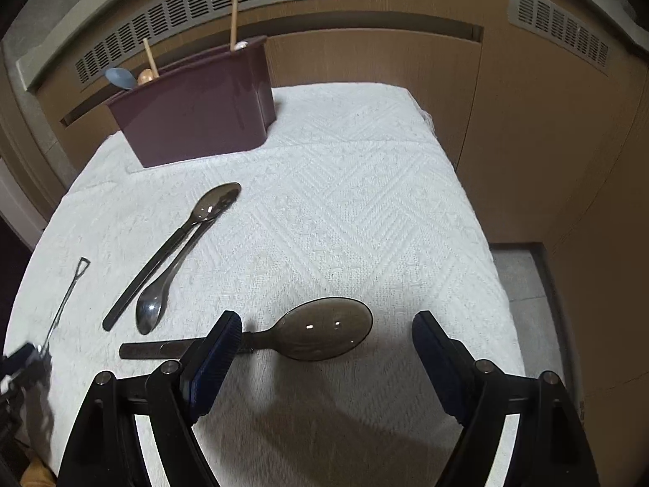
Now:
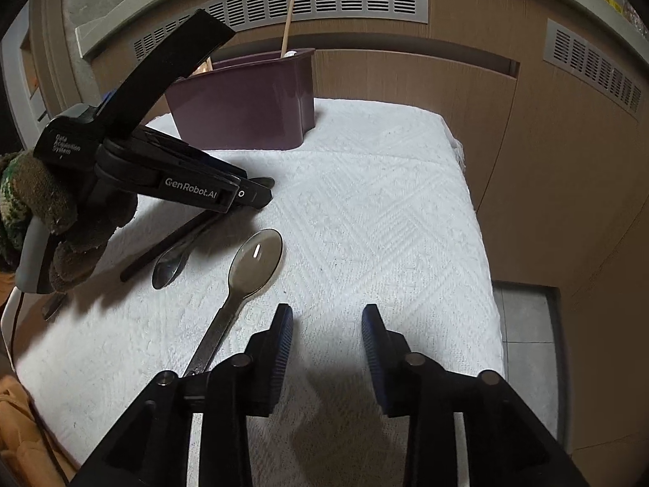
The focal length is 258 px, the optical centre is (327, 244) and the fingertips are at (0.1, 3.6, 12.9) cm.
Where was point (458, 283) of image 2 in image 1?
[465, 273]
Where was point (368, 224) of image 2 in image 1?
[358, 222]
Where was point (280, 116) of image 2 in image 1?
[238, 114]
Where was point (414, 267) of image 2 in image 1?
[416, 262]
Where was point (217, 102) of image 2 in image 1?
[168, 110]
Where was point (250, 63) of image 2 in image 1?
[199, 62]
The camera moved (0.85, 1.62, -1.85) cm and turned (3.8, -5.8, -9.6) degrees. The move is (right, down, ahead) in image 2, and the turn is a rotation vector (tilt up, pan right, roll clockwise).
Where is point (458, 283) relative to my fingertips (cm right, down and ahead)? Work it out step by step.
Same point in image 1: (465, 273)
Lens distortion: noticeable, but triangulation still works here
With the camera's turn undone = (465, 273) rotated by (-3.8, 5.8, 9.6) degrees = (494, 320)
Shift in y = 320 − 283 = 37 px
Pixels from centre = 320 − 244 = 76 px
Depth = (focal length × move down − pixels from centre × move ahead) ÷ shift = (258 × 1.62 − 76 × (-1.85)) ÷ 37 = (417.96 − (-140.6)) ÷ 37 = 558.56 ÷ 37 = 15.1 cm
Right of the camera ≈ 8.6 cm
Down from the camera ≈ 2.6 cm
Offset = (right, down, depth) − fingertips = (8.6, 2.6, 15.1) − (0.1, 3.6, 12.9) = (8.5, -1.0, 2.2) cm
Between the fingers? no
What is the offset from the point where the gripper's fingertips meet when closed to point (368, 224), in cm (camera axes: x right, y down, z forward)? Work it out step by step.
Same point in image 1: (358, 222)
Lens distortion: small
With the camera's turn undone = (358, 222) rotated by (-3.8, 5.8, 9.6) degrees = (387, 247)
Shift in y = 247 − 224 = 23 px
Pixels from centre = 247 − 244 = 3 px
Depth = (focal length × move down − pixels from centre × move ahead) ÷ shift = (258 × 1.62 − 3 × (-1.85)) ÷ 23 = (417.96 − (-5.55)) ÷ 23 = 423.51 ÷ 23 = 18.4 cm
Right of the camera = (x − centre x) × depth ÷ focal length = (368 − 327) × 18.4 ÷ 258 = 2.9 cm
Down from the camera = (y − centre y) × depth ÷ focal length = (224 − 244) × 18.4 ÷ 258 = -1.4 cm
Offset = (right, down, depth) − fingertips = (2.9, -1.4, 18.4) − (0.1, 3.6, 12.9) = (2.8, -5.0, 5.5) cm
Between the fingers? no
